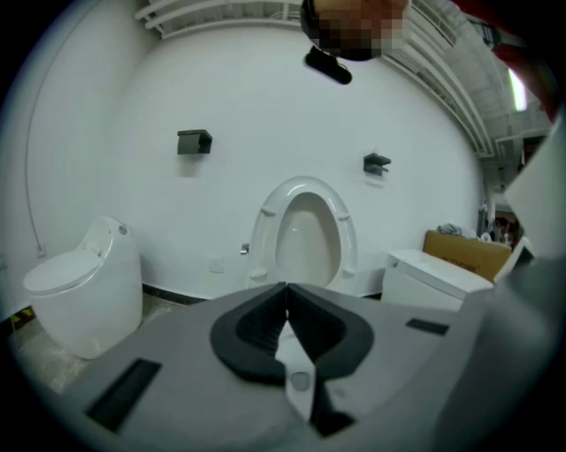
depth reading for the surface at column 374, row 269 (meters):
0.840
3D dist the surface at column 333, row 224 to the surface at column 393, row 216 (meters):
0.746
estimated depth of the surface at column 333, row 224 (meters):
0.421
the surface at column 220, row 110 observed depth (meters):
0.603
measured depth of the surface at column 393, row 216 (meters):
0.810
foreground pick, the surface at column 317, row 220 vs the surface at column 210, row 228:
surface at column 317, row 220
viewer distance to the surface at column 358, row 180 (meters):
0.747
